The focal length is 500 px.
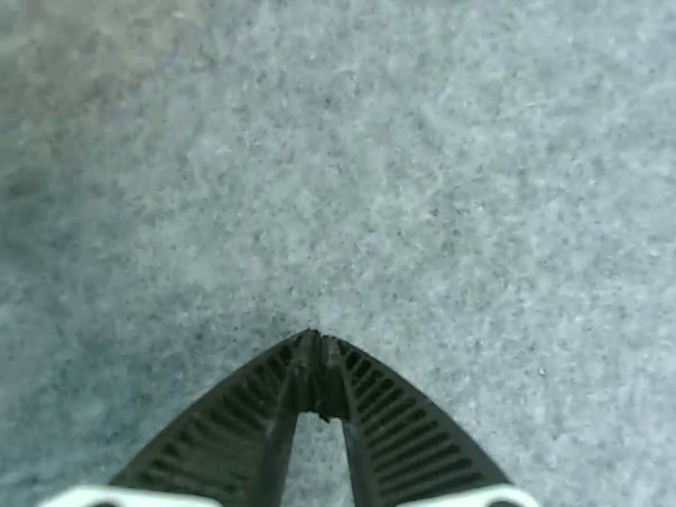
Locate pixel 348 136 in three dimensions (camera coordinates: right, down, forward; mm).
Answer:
(3, -34, 145)

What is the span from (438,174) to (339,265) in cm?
3.8

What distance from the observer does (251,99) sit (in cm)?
14.9

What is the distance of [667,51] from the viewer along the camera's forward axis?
0.144 m

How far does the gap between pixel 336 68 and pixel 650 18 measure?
9.4 cm

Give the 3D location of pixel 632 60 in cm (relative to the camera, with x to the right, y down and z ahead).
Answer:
(8.6, -5.6, 14.4)

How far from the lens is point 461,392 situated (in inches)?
5.21

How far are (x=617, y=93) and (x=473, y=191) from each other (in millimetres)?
51

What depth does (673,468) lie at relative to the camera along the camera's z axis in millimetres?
126

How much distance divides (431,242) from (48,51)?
0.128 metres

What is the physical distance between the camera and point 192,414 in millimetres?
91

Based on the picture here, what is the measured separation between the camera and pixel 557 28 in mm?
147

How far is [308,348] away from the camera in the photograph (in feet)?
0.374

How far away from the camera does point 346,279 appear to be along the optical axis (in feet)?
0.455

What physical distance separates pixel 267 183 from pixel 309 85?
3.2 centimetres

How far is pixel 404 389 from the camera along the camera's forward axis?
0.099 m

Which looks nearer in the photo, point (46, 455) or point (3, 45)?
point (46, 455)

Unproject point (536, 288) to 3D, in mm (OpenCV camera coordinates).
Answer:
(54, 10, 135)

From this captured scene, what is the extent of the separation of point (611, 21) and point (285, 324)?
12.9 centimetres
